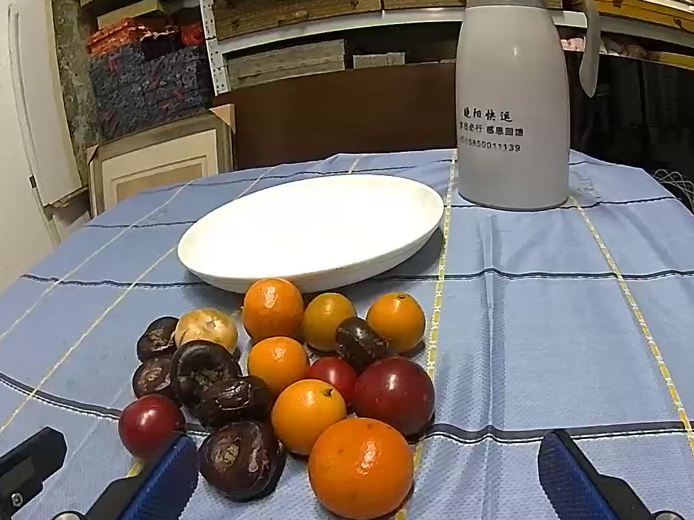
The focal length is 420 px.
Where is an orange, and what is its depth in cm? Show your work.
Position in the image: (360, 463)
Opposite edges: (308, 468), (413, 468)
Size in the image = 413 - 308 = 105 px
Actual size ≈ 4.4 cm
Distance from the camera = focal length · actual size / size in the image = 420 · 4.4 / 105 = 17.6 cm
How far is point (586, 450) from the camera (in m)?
0.19
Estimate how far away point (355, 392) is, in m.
0.21
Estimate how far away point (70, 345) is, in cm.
32.0
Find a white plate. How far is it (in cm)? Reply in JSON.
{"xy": [322, 233], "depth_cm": 42.9}
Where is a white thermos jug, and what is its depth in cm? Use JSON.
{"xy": [510, 72], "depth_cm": 37.1}
